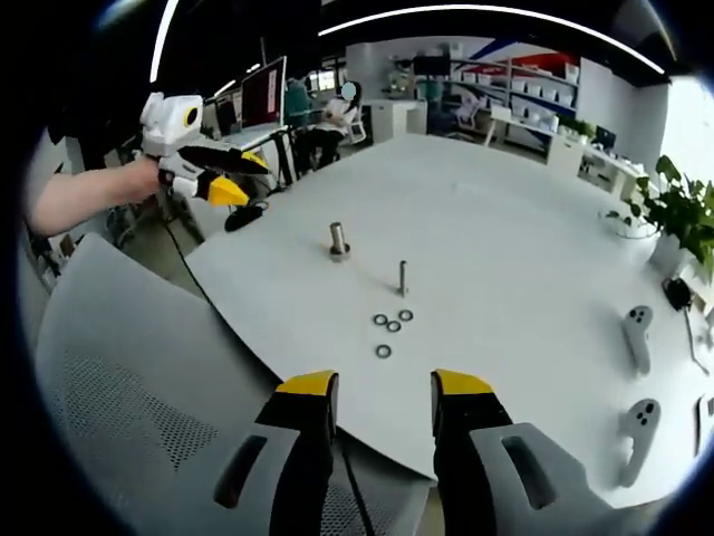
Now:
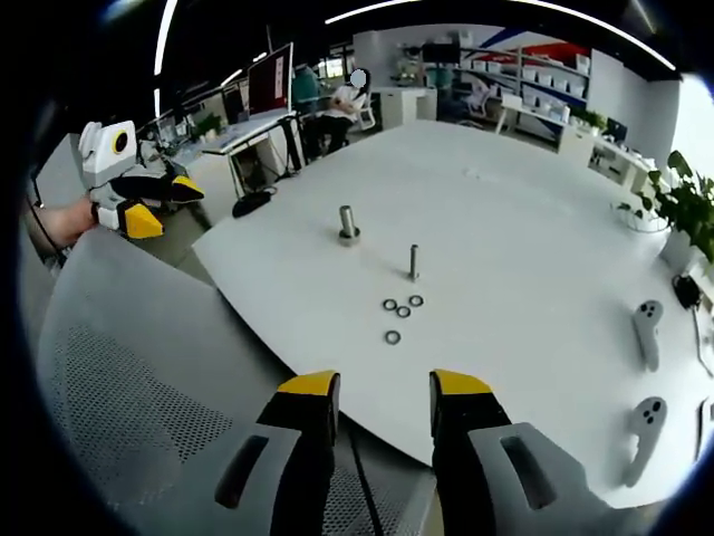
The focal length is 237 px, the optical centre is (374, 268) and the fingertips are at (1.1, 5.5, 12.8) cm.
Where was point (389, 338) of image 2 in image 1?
[380, 352]
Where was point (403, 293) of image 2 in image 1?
[393, 307]
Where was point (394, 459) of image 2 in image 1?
[386, 469]
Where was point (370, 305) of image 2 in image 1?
[361, 320]
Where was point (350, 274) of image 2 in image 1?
[341, 289]
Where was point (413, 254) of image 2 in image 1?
[402, 269]
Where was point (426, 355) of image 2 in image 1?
[418, 366]
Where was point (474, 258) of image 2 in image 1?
[463, 271]
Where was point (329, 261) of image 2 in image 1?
[320, 277]
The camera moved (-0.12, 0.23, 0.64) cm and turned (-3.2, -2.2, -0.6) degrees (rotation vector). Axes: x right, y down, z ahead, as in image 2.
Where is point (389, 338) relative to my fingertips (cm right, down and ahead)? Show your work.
In image 1: (380, 352)
Lens distortion: small
With the camera's turn undone = (380, 352) rotated by (3.2, 2.2, 0.6) degrees = (388, 338)
Parallax in x = 388 − 389 = -1 px, too small to triangulate
Depth by eye ≈ 26.8 cm
Right of the camera ≈ 1.8 cm
Down from the camera ≈ 8.2 cm
Offset = (right, down, depth) − fingertips = (1.8, 8.2, 26.8) − (1.1, 5.5, 12.8) = (0.7, 2.7, 14.0) cm
Between the fingers? no
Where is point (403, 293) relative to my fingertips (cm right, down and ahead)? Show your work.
In image 1: (393, 307)
Lens distortion: small
With the camera's turn undone = (393, 307) rotated by (3.2, 2.2, 0.6) degrees = (402, 294)
Parallax in x = 402 − 403 = -1 px, too small to triangulate
Depth by eye ≈ 31.2 cm
Right of the camera = (x − centre x) × depth / focal length = (403 − 374) × 31.2 / 237 = 3.8 cm
Down from the camera = (y − centre y) × depth / focal length = (293 − 268) × 31.2 / 237 = 3.3 cm
Offset = (right, down, depth) − fingertips = (3.8, 3.3, 31.2) − (1.1, 5.5, 12.8) = (2.7, -2.2, 18.4) cm
Between the fingers? no
